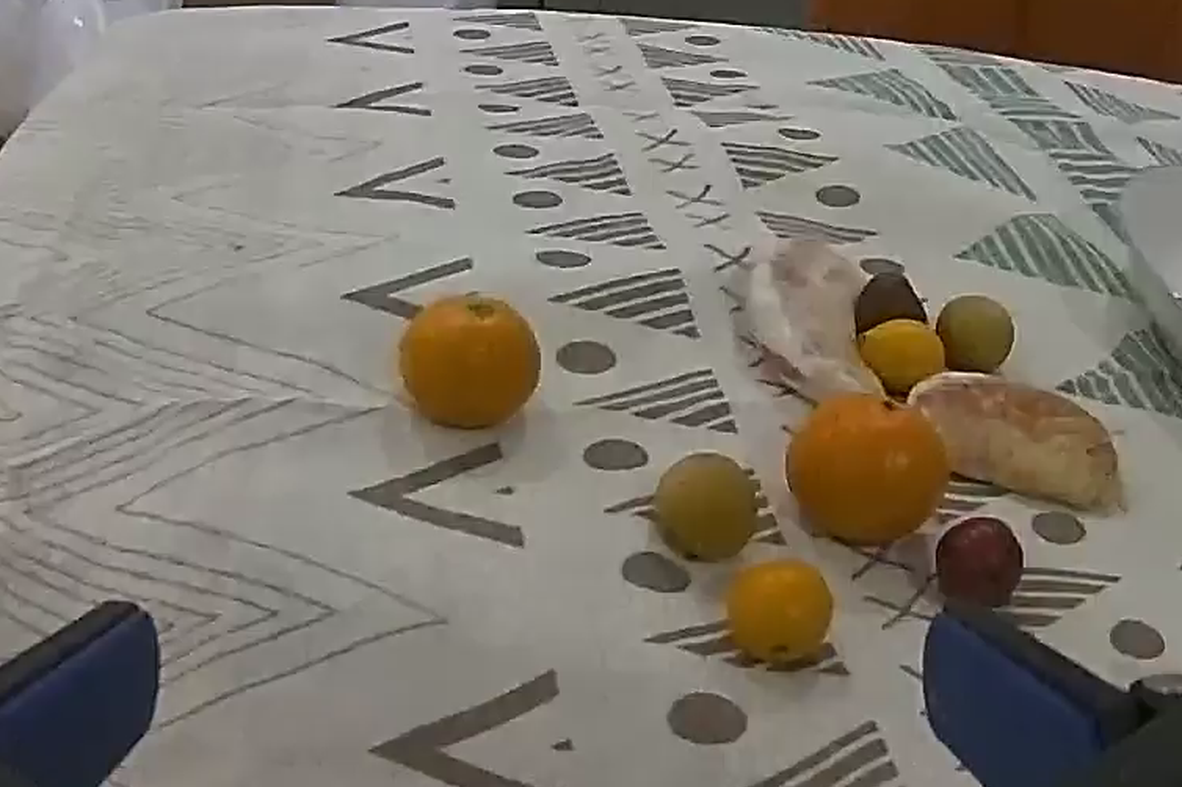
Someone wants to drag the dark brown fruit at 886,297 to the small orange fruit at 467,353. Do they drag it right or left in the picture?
Left

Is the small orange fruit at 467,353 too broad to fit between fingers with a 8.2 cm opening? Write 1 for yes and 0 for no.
0

